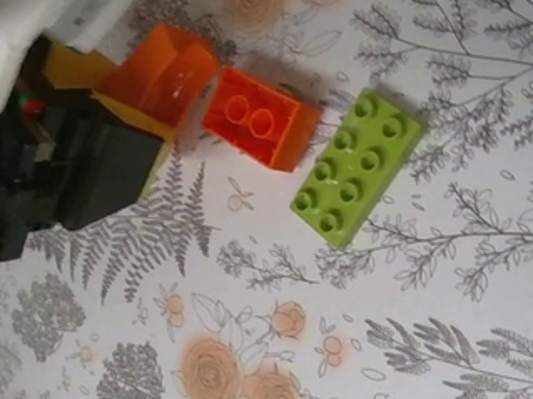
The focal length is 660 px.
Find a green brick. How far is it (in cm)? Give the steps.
Location: (378, 137)
Endpoints: (315, 229), (396, 107)
Apparent size = sqrt((396 - 315)^2 + (229 - 107)^2) = 146 px
Physical size: about 6.1 cm
Depth = focal length * physical size / apparent size = 660 * 6.1 / 146 = 27.6 cm
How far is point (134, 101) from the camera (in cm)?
29.3
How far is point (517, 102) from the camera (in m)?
0.249
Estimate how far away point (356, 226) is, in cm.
28.5
